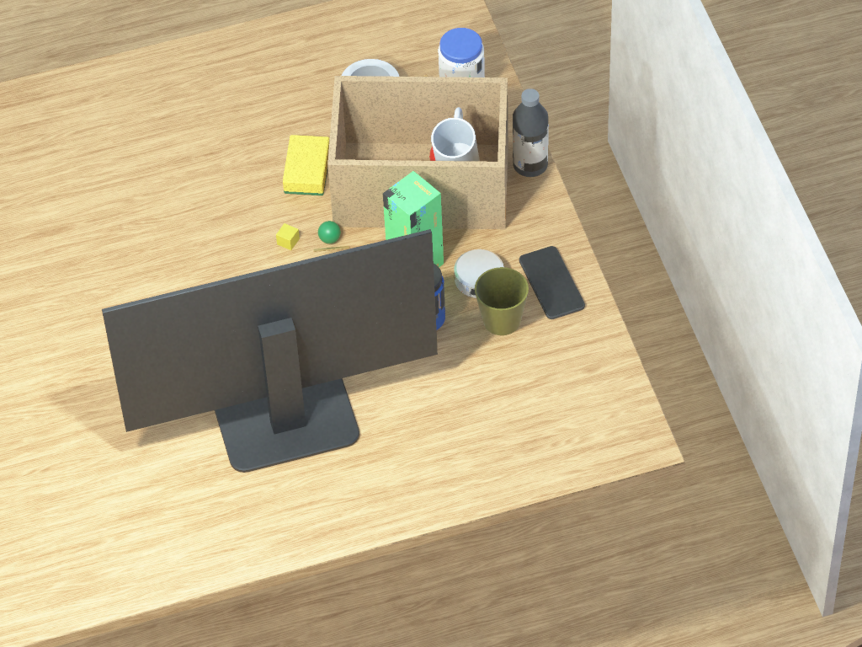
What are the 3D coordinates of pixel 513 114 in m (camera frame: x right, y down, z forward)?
(0.142, -0.363, 5.093)

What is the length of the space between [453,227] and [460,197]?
0.086 meters

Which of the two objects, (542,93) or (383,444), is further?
(542,93)

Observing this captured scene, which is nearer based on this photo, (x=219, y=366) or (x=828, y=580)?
(x=219, y=366)

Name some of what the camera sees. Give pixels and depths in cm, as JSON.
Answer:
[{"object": "sponge", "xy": [306, 165], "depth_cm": 516.1}, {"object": "cup", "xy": [501, 299], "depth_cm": 499.4}]

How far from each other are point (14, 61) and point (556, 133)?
116.1 centimetres

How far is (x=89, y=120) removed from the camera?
207.97 inches

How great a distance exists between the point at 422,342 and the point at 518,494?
0.295 meters

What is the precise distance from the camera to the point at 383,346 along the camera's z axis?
4792 millimetres

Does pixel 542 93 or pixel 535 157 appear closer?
pixel 535 157

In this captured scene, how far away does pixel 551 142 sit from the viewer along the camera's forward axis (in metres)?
6.036

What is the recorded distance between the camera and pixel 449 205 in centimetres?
505.9

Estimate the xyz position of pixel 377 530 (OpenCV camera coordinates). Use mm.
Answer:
(-86, 334, 4748)

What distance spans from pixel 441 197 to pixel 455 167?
8.6 centimetres

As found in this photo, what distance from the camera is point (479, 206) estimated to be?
199.19 inches

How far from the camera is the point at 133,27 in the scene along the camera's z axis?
6.259 m

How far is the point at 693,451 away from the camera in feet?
18.292

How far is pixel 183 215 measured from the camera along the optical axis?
514.6cm
